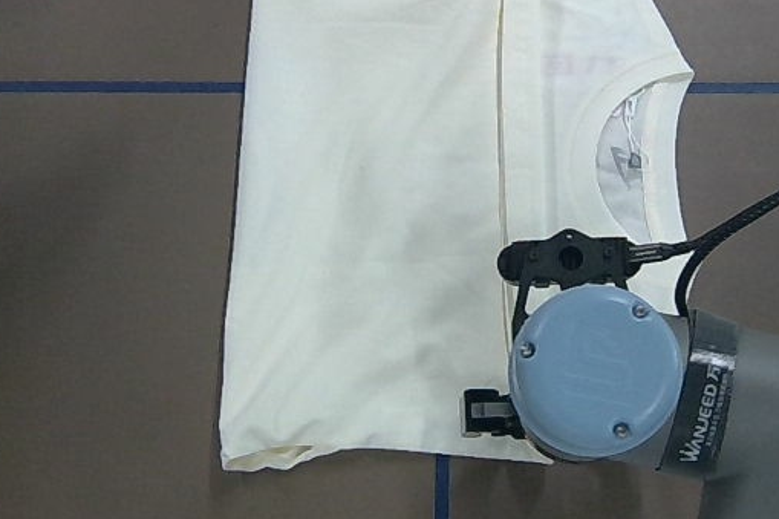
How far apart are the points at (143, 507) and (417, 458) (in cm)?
20.1
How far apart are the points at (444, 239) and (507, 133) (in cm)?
10.4
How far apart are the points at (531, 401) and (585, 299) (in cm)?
5.2
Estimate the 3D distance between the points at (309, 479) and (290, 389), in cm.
6.9
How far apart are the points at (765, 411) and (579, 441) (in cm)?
8.7
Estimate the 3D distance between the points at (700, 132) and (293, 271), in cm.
35.3
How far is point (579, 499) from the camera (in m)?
0.78
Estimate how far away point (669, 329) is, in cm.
47.8
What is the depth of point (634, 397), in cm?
46.9
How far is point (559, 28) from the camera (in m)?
0.92
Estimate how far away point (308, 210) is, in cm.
84.2
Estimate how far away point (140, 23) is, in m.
0.92
